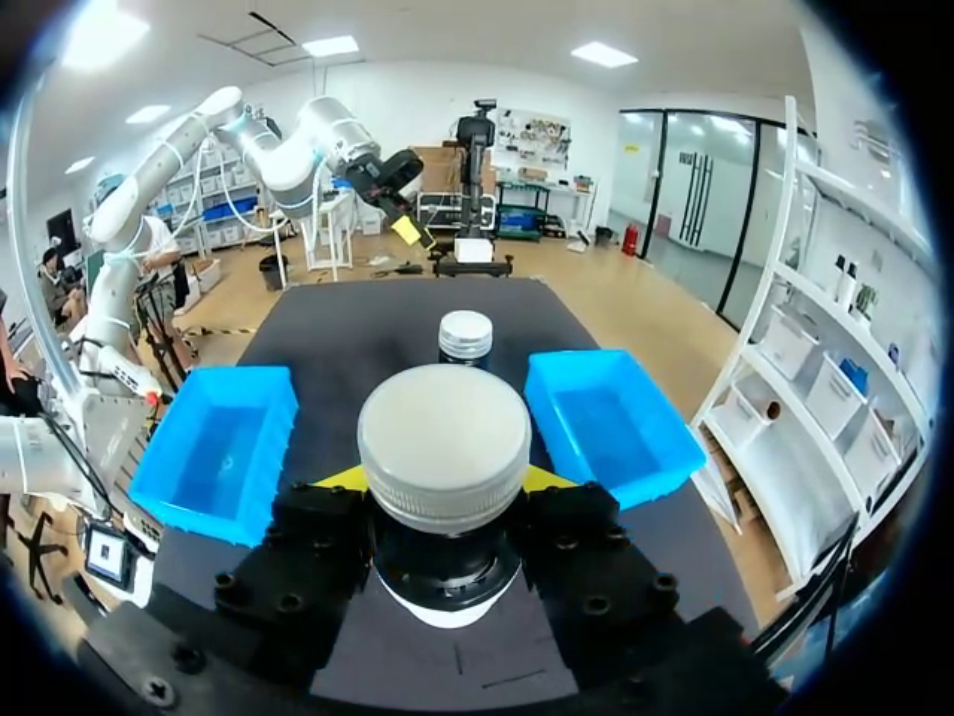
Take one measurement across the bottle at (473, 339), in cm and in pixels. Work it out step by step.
Real span ~ 4.0 cm
Edge pixels: (438, 334), (493, 342)
Span in pixels = sqrt((493 - 438)**2 + (342 - 334)**2) = 56 px
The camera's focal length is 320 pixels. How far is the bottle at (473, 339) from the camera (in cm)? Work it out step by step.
Depth = focal length * real span / span in pixels = 320 * 4.0 / 56 = 22.9 cm
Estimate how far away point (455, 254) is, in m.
2.665
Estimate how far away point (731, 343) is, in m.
2.106
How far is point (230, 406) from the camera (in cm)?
37.2
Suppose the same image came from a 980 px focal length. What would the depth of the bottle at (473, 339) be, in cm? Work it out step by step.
Depth = focal length * real span / span in pixels = 980 * 4.0 / 56 = 70.0 cm
